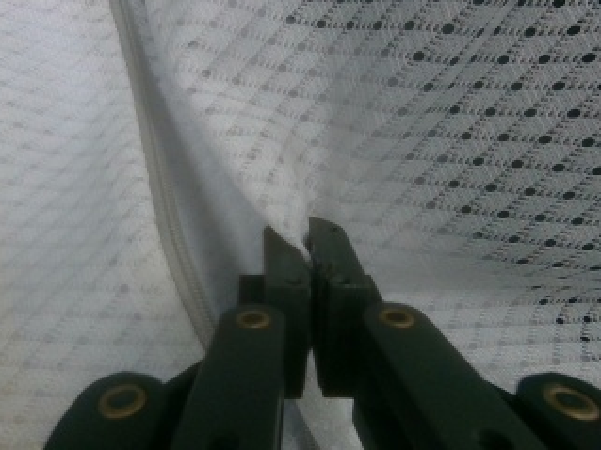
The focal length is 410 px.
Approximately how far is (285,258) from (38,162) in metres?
0.065

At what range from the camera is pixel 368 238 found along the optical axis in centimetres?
15.7

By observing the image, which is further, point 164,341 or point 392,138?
point 392,138

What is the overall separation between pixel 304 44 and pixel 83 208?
0.260ft

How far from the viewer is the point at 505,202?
13.7 centimetres

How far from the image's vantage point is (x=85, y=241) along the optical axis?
93 mm

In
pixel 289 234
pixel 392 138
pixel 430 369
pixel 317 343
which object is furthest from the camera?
pixel 392 138

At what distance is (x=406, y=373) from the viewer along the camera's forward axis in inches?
2.37

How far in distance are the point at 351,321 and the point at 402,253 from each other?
8.3 cm

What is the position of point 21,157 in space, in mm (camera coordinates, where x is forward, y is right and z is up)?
(92, -67, 16)

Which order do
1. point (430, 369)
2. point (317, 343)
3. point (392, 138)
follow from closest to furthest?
point (430, 369), point (317, 343), point (392, 138)

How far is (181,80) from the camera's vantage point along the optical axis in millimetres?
106

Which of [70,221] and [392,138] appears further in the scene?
[392,138]

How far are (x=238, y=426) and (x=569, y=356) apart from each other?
142 millimetres

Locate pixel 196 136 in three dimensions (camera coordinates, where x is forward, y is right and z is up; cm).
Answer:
(10.8, -2.8, 2.4)

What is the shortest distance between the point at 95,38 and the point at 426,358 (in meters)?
0.114

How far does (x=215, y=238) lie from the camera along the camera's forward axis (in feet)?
0.360

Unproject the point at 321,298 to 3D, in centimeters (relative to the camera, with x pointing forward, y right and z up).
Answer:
(8.6, 0.4, -1.5)

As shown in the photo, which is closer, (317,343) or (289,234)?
(317,343)

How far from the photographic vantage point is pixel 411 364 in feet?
0.204

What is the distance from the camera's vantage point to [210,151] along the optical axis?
0.353 ft

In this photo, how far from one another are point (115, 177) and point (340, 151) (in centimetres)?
7.6

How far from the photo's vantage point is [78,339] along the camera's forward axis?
0.285 ft
